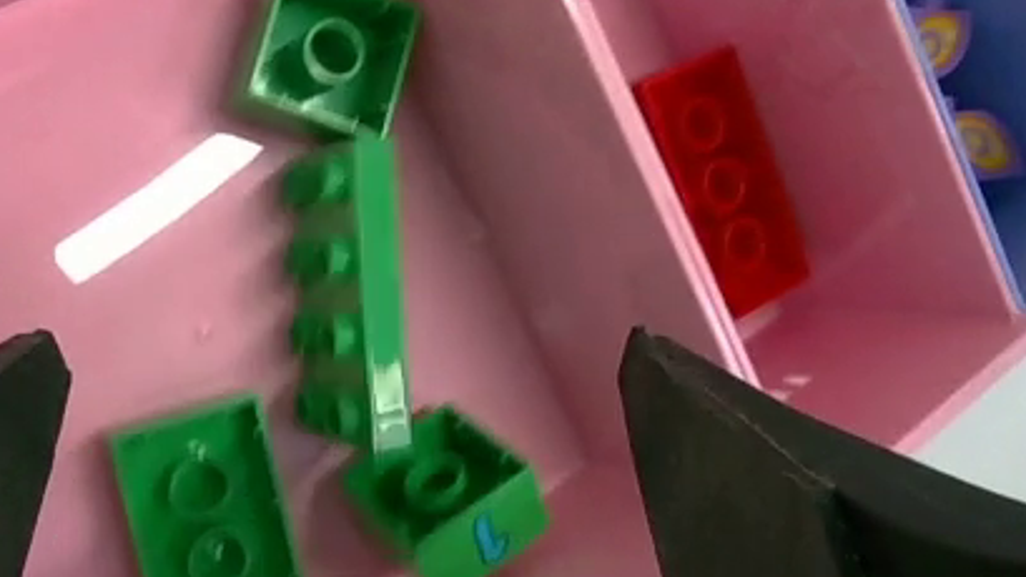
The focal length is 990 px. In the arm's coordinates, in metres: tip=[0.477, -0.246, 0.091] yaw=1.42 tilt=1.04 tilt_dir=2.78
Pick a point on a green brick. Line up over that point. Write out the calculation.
Green brick: pixel (349, 334)
Where the gripper would land: (238, 359)
Offset right in the picture ≈ 0.017 m
Offset up in the picture ≈ 0.005 m
Picture right, in the arm's axes = (cos(yaw), sin(yaw)) = (cos(1.42), sin(1.42)) = (0.150, 0.989)
Picture up, in the arm's axes = (-sin(yaw), cos(yaw)) = (-0.989, 0.150)
Move = offset right · picture right + offset up · picture up = 0.017 · (0.150, 0.989) + 0.005 · (-0.989, 0.150) = (-0.002, 0.018) m
Goal = tip + move = (0.477, -0.246) + (-0.002, 0.018) = (0.475, -0.228) m
Length of the move = √((-0.002)² + 0.018²) = 0.018 m
Lined up to begin with (within 0.02 m)? 0.018 < 0.02, so yes
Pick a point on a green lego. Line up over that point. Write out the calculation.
Green lego: pixel (199, 482)
Where the gripper would land: (238, 359)
Offset right in the picture ≈ -0.009 m
Offset up in the picture ≈ -0.026 m
Picture right, in the arm's axes = (cos(yaw), sin(yaw)) = (cos(1.42), sin(1.42)) = (0.150, 0.989)
Picture up, in the arm's axes = (-sin(yaw), cos(yaw)) = (-0.989, 0.150)
Move = offset right · picture right + offset up · picture up = -0.009 · (0.150, 0.989) + (-0.026) · (-0.989, 0.150) = (0.024, -0.013) m
Goal = tip + move = (0.477, -0.246) + (0.024, -0.013) = (0.501, -0.259) m
Length of the move = √(0.024² + (-0.013)²) = 0.027 m
Lined up to begin with (within 0.02 m)? 0.027 ≥ 0.02, so no
